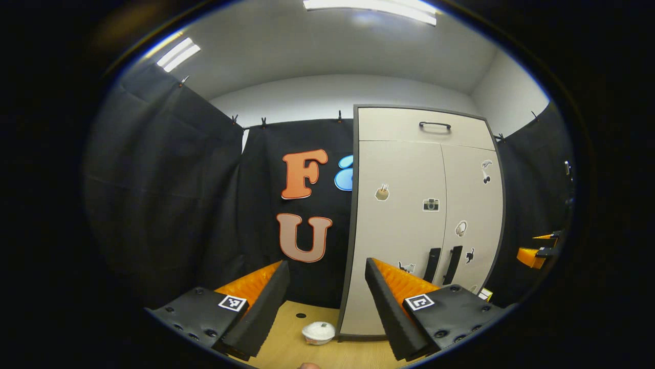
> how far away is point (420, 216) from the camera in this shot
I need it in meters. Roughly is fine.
0.41 meters
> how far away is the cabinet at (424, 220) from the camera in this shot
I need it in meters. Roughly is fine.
0.40 meters
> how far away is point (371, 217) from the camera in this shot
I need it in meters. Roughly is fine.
0.44 meters
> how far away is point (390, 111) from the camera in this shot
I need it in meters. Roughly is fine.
0.49 meters
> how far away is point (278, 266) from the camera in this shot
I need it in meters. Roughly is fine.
0.13 meters
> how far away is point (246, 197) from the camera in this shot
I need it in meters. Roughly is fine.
0.95 meters
